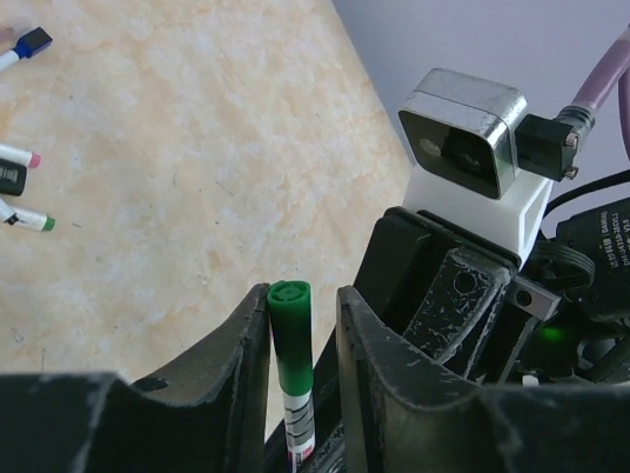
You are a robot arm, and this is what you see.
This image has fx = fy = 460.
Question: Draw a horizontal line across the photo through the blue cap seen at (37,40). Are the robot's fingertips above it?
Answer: no

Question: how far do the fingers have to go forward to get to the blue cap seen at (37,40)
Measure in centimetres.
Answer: about 26.6 centimetres

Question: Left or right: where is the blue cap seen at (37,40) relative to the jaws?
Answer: left

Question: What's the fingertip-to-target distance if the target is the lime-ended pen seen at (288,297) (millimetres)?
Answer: about 26 millimetres

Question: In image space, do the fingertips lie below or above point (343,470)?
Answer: above

